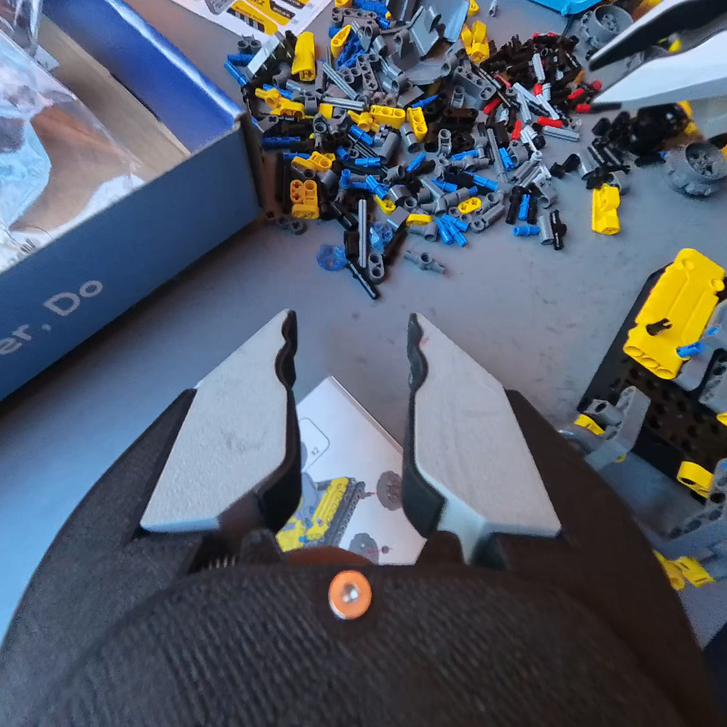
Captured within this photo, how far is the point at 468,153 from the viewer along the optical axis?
0.22 metres

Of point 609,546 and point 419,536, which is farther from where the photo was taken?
point 419,536

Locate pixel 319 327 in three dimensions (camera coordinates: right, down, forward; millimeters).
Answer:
(-23, -20, 183)

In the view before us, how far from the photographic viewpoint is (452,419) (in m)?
0.09

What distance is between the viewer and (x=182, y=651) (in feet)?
0.15

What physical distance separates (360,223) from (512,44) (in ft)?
0.64

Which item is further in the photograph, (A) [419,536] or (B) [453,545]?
(A) [419,536]

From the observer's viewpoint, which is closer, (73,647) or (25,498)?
(73,647)

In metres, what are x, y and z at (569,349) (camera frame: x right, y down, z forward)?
(0.113, -0.009, 0.198)

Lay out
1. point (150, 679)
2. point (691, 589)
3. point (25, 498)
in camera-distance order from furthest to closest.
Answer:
point (691, 589) > point (25, 498) > point (150, 679)

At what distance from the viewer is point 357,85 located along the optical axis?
22.4 cm

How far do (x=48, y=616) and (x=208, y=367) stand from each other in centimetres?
12.8

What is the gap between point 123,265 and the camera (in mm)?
141

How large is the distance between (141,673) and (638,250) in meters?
0.28

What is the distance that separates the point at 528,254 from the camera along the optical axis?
21.0 cm

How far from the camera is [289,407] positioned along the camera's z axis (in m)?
0.09

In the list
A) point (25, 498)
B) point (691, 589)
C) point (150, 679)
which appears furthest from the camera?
point (691, 589)

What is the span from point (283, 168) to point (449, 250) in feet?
0.35

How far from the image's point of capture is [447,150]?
0.21 m

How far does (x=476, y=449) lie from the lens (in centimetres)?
7.8

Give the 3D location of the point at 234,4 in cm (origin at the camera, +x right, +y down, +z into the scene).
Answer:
(-9.0, -25.1, 23.3)

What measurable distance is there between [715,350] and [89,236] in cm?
27.6

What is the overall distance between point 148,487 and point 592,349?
0.21 metres
